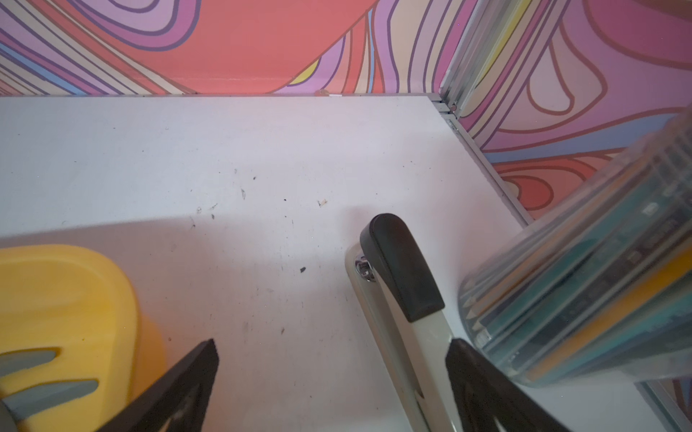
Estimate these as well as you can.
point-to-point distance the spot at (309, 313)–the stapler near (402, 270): 7.7 centimetres.
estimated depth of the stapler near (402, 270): 14.8 centimetres.
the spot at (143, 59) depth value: 29.9 centimetres.
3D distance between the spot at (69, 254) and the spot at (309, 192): 17.0 centimetres.
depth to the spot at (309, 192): 24.6 centimetres.
